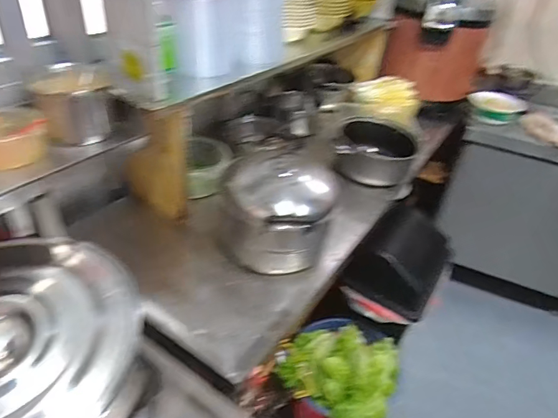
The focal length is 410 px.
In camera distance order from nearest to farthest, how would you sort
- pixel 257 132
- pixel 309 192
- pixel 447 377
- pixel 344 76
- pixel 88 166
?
pixel 309 192 < pixel 88 166 < pixel 257 132 < pixel 344 76 < pixel 447 377

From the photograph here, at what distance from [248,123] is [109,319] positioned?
0.721 m

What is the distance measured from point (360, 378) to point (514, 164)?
1323 millimetres

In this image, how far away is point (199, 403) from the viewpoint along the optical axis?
2.008 feet

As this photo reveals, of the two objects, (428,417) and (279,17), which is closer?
(279,17)

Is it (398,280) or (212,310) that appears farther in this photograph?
(398,280)

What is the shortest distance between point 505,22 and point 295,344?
6.108 feet

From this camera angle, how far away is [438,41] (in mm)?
1499

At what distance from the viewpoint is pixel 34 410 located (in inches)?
19.03

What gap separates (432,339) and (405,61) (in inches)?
45.76

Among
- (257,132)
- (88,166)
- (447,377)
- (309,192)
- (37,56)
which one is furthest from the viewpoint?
(447,377)

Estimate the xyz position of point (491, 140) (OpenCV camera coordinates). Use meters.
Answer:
(0.878, -0.285, 1.699)

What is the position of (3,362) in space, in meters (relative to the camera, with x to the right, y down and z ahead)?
(-0.344, 0.192, 0.512)

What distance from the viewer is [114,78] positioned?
73.3 cm

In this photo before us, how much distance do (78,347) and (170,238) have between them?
42.8 centimetres

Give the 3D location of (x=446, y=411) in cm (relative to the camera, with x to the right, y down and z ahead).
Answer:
(68.8, 83.1, 168.2)

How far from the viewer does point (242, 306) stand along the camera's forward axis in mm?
767

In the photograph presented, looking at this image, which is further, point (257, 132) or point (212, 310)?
point (257, 132)

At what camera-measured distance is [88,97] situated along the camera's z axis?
0.679 meters

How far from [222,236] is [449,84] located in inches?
48.25

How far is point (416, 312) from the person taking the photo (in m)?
1.178

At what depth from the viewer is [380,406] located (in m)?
1.088

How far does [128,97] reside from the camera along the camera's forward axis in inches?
29.66
